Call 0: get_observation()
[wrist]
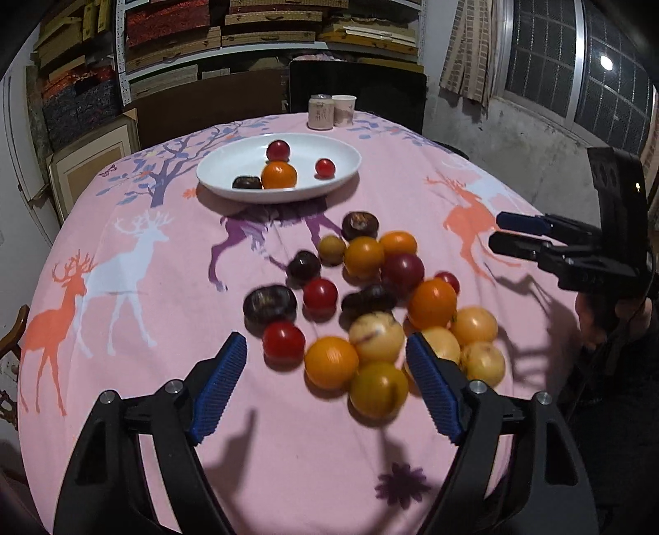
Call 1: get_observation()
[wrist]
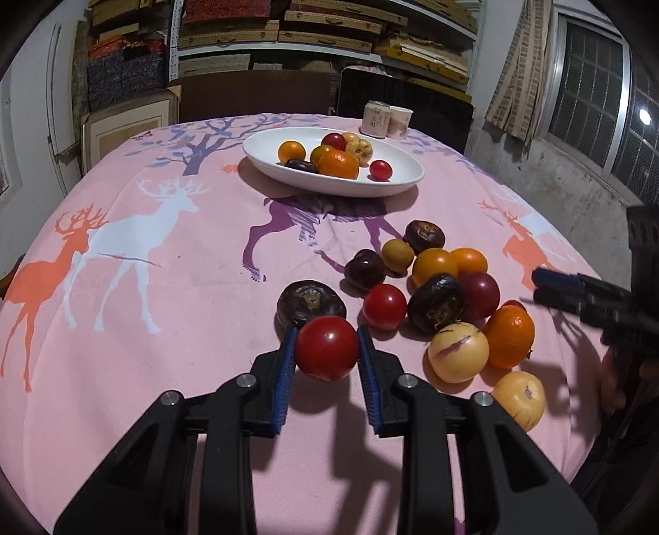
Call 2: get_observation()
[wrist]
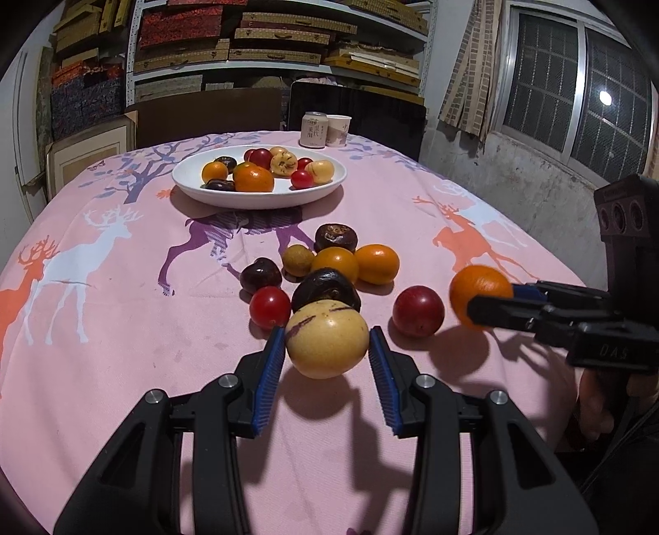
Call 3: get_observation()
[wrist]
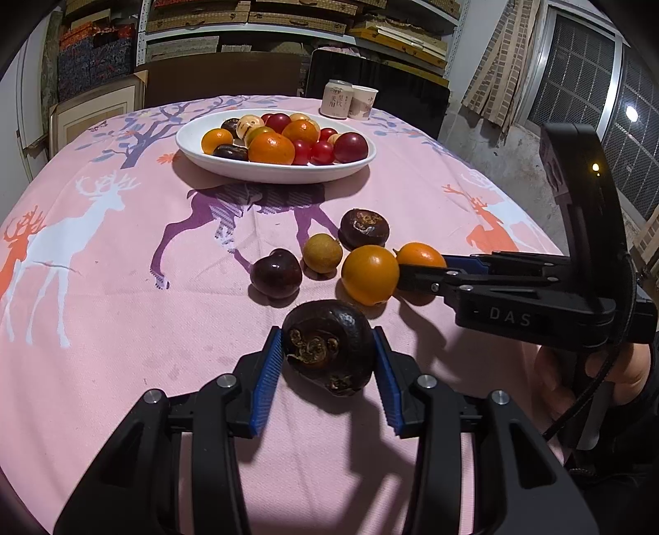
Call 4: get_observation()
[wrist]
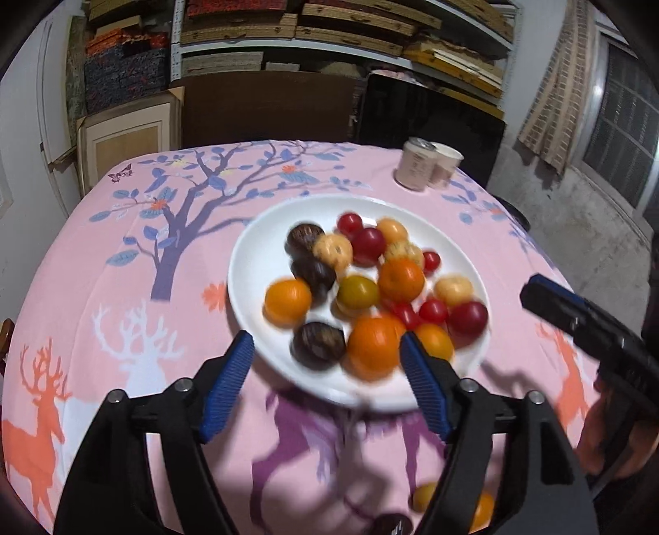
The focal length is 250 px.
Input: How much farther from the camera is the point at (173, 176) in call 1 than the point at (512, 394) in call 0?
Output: 140 millimetres.
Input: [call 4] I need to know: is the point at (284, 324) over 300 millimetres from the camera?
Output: No.
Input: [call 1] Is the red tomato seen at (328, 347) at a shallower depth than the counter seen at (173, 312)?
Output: Yes.
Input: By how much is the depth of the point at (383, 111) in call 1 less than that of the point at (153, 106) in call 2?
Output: 387 millimetres.
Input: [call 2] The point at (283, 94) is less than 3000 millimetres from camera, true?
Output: Yes.
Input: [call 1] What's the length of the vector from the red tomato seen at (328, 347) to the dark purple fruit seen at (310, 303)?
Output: 49 millimetres.
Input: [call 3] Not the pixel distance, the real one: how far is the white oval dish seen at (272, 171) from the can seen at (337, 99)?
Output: 399 millimetres.
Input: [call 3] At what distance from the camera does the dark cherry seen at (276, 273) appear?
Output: 145 millimetres.
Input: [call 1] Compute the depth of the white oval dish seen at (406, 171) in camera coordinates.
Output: 341 millimetres.
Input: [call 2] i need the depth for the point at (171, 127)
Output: 998 millimetres.
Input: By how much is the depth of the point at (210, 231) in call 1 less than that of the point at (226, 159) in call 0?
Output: 176 millimetres.
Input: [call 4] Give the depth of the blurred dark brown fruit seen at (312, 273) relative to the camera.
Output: 196 millimetres.
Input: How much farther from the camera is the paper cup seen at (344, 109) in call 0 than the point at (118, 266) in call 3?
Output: 418 millimetres.
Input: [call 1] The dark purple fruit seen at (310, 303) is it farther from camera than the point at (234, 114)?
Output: No.
